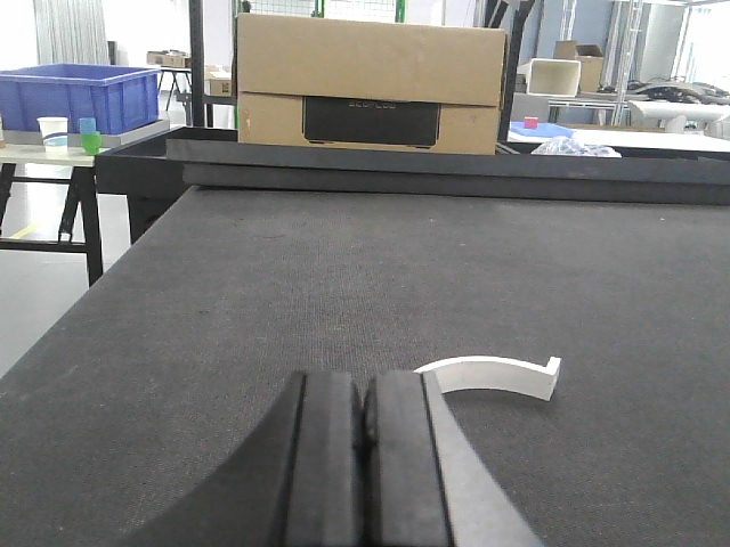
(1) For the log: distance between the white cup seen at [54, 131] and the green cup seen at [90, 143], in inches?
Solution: 4.2
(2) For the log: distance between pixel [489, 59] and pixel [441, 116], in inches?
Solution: 4.8
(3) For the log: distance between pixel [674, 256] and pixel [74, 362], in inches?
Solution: 28.0
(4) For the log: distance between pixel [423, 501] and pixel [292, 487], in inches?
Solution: 0.7
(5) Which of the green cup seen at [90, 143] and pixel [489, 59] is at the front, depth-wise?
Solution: pixel [489, 59]
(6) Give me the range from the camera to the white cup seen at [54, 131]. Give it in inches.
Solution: 55.0
